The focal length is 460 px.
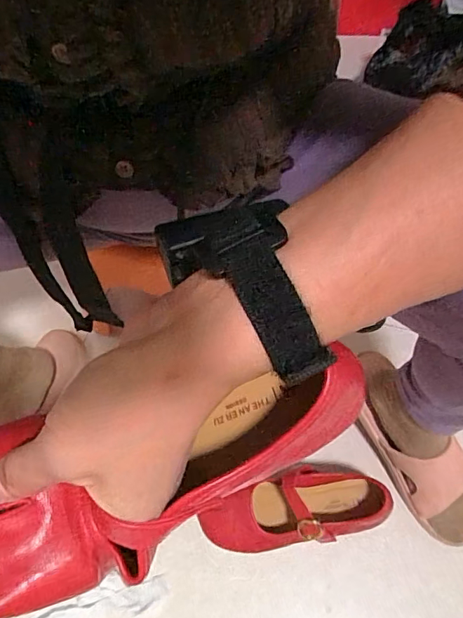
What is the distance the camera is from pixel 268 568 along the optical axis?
60.4 cm

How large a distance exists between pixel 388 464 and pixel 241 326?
0.562 meters

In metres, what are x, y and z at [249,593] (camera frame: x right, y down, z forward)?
(0.023, 0.367, 0.592)

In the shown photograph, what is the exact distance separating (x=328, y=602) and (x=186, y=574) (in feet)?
0.607

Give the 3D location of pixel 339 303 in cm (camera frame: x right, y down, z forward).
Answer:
(4.2, -0.2, 17.6)

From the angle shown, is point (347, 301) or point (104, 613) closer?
point (347, 301)

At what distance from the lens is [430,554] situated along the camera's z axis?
24.20 inches

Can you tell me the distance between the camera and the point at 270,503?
0.622 m

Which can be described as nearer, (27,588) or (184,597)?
(27,588)

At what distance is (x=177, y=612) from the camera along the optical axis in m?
0.585

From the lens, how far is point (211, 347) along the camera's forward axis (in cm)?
17.1

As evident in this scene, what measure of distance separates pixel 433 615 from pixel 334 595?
0.124 m

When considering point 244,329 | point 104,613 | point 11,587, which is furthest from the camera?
point 104,613

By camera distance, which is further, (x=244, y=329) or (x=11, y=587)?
(x=11, y=587)

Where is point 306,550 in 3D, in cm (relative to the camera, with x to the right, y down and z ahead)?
(10.0, 32.2, 61.1)

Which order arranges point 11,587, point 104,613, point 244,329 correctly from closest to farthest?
point 244,329 → point 11,587 → point 104,613

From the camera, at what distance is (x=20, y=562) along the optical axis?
0.206 m

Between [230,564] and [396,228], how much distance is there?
577 mm

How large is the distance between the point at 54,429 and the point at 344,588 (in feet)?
1.832

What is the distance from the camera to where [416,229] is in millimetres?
173

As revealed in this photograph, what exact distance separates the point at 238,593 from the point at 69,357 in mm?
388

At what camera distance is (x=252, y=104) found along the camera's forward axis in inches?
13.22

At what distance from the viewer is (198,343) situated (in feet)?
0.564
